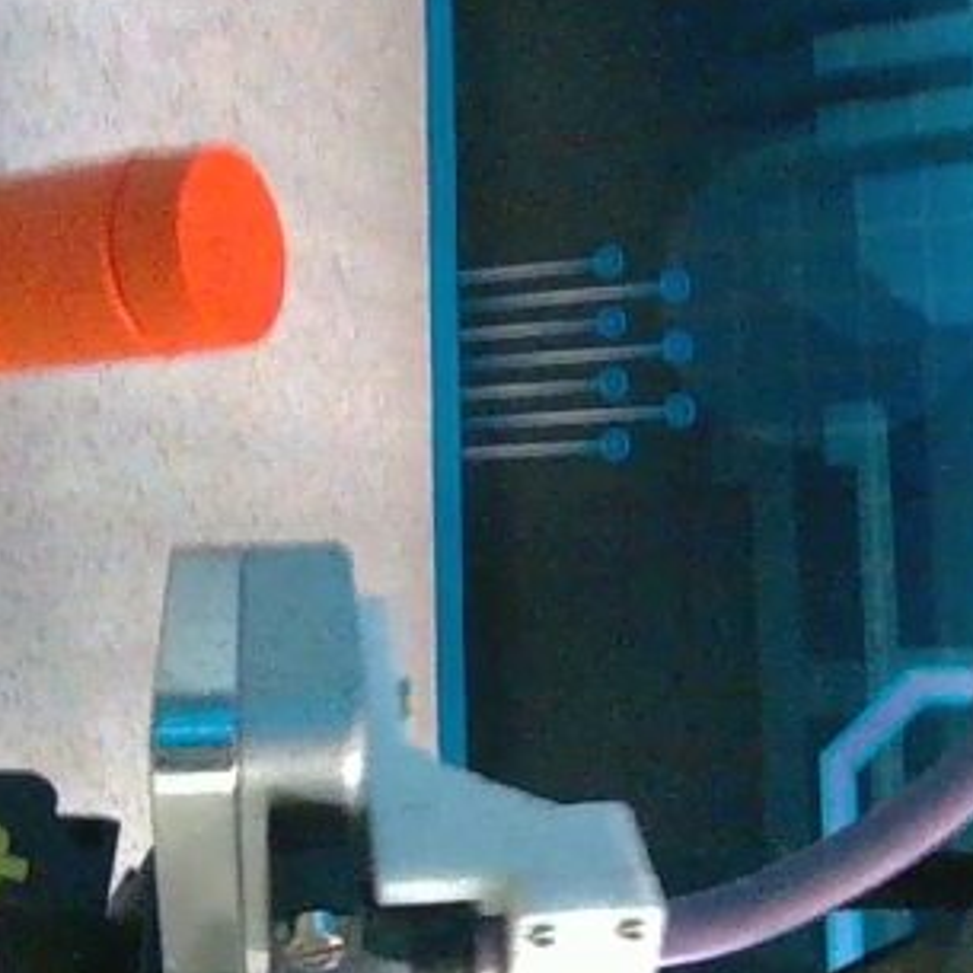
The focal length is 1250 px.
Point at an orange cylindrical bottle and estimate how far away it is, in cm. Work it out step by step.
Location: (148, 250)
Opposite edges: (48, 174), (67, 364)
Size in pixels = sqrt((67 - 48)**2 + (364 - 174)**2) = 191 px
Real size ~ 4.7 cm
Depth = focal length * real size / size in pixels = 1250 * 4.7 / 191 = 30.8 cm
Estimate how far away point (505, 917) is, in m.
0.12
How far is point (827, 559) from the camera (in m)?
0.68
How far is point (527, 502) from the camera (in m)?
0.75
